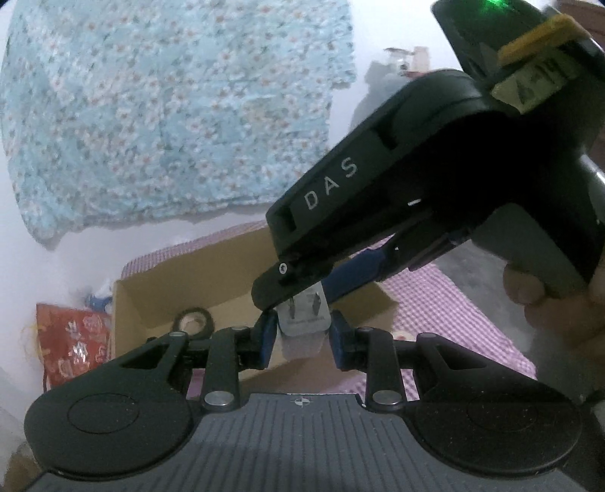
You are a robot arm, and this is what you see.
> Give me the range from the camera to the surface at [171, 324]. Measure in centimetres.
Roughly 39.6 cm.
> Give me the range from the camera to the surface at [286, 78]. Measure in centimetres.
Roughly 83.1 cm.
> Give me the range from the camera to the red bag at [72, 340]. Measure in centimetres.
Roughly 56.4 cm.
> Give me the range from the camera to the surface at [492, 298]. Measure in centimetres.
Roughly 96.0 cm.
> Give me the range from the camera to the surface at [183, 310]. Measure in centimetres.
Roughly 40.2 cm.
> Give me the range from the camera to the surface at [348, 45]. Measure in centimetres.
Roughly 82.6 cm.
